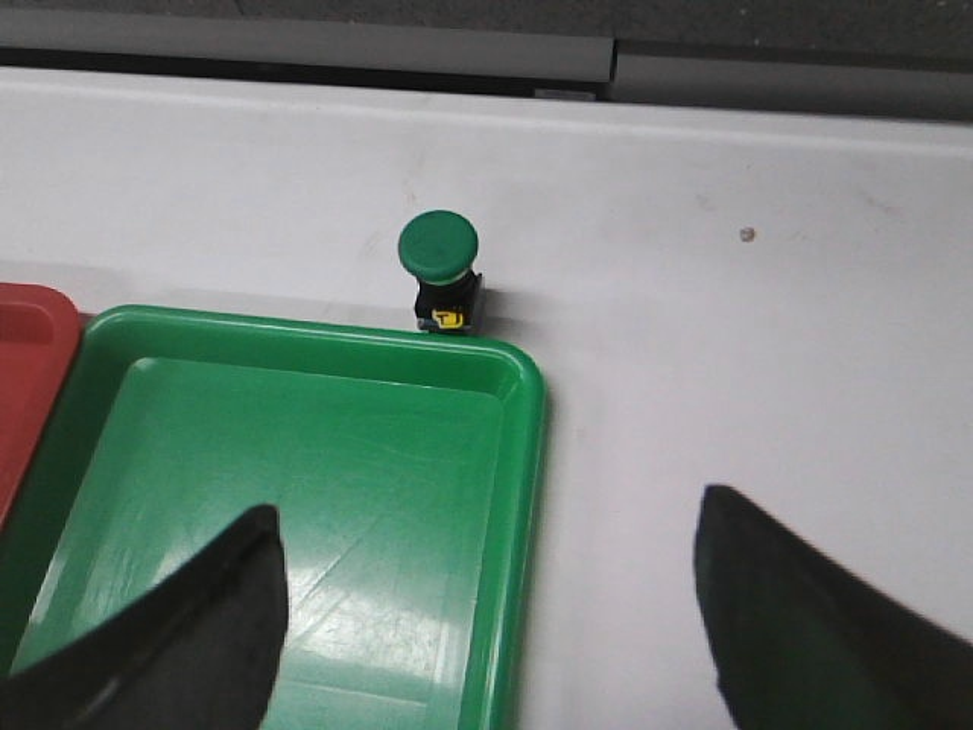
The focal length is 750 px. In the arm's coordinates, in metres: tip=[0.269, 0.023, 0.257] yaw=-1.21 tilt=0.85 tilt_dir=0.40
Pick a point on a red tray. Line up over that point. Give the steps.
Red tray: at (38, 318)
Going straight down, the gripper lands at: (529, 681)
Error right in the image ~ -0.257 m
Error up in the image ~ 0.181 m
Image right, in the arm's axes = (cos(yaw), sin(yaw)) = (cos(-1.21), sin(-1.21)) = (0.353, -0.936)
Image up, in the arm's axes = (-sin(yaw), cos(yaw)) = (0.936, 0.353)
Move = error right * image right + error up * image up = -0.257 * (0.353, -0.936) + 0.181 * (0.936, 0.353) = (0.079, 0.304) m
Goal = tip + move = (0.269, 0.023) + (0.079, 0.304) = (0.348, 0.327) m
Distance to move = sqrt(0.079**2 + 0.304**2) = 0.314 m
Lined up before the move (within 0.02 m)? 0.314 >= 0.02, so no
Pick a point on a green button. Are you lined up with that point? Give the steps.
Green button: at (437, 242)
Going straight down, the gripper lands at: (529, 681)
Error right in the image ~ -0.034 m
Error up in the image ~ 0.182 m
Image right, in the arm's axes = (cos(yaw), sin(yaw)) = (cos(-1.21), sin(-1.21)) = (0.353, -0.936)
Image up, in the arm's axes = (-sin(yaw), cos(yaw)) = (0.936, 0.353)
Move = error right * image right + error up * image up = -0.034 * (0.353, -0.936) + 0.182 * (0.936, 0.353) = (0.158, 0.096) m
Goal = tip + move = (0.269, 0.023) + (0.158, 0.096) = (0.427, 0.119) m
Distance to move = sqrt(0.158**2 + 0.096**2) = 0.185 m
Lined up (within 0.02 m)? 0.185 >= 0.02, so no
